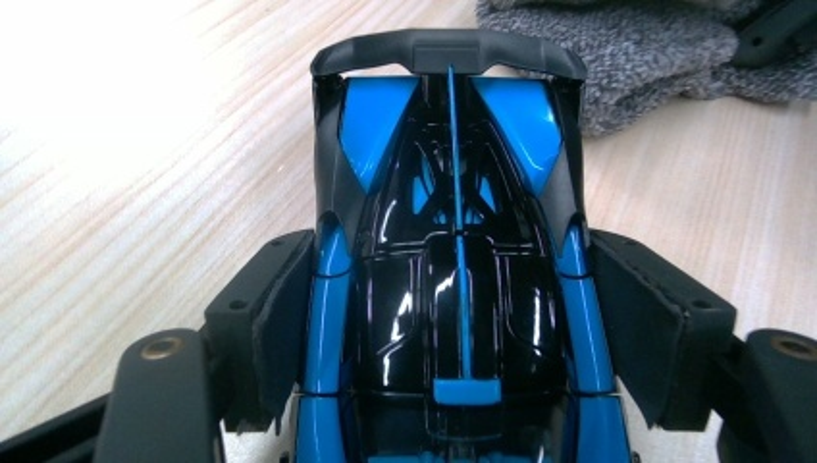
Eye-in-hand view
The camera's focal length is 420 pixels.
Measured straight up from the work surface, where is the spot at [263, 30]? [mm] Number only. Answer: 0
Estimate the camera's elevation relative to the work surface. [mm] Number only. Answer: 113
